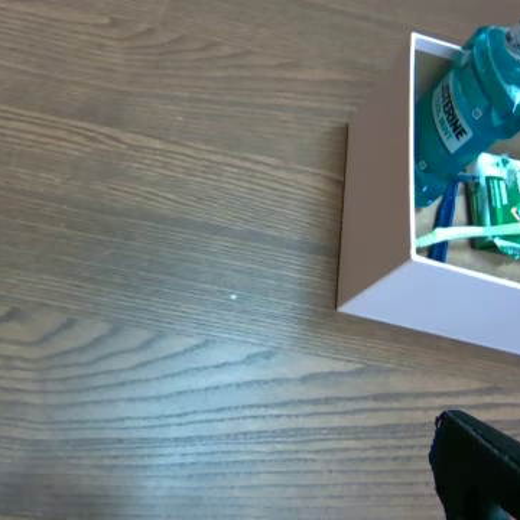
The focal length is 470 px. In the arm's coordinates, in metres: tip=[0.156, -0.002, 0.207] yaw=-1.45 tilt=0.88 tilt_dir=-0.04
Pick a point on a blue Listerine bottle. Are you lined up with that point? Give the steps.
Blue Listerine bottle: pixel (483, 103)
Spot straight below the gripper: (135, 449)
Offset right in the picture ≈ 0.199 m
Offset up in the picture ≈ 0.207 m
Picture right, in the arm's axes = (cos(yaw), sin(yaw)) = (cos(-1.45), sin(-1.45)) = (0.121, -0.993)
Picture up, in the arm's axes = (-sin(yaw), cos(yaw)) = (0.993, 0.121)
Move = offset right · picture right + offset up · picture up = 0.199 · (0.121, -0.993) + 0.207 · (0.993, 0.121) = (0.230, -0.173) m
New position = tip + move = (0.156, -0.002) + (0.230, -0.173) = (0.386, -0.175) m
Length of the move = √(0.230² + (-0.173)²) = 0.288 m
Lined up (within 0.02 m)? 0.288 ≥ 0.02, so no
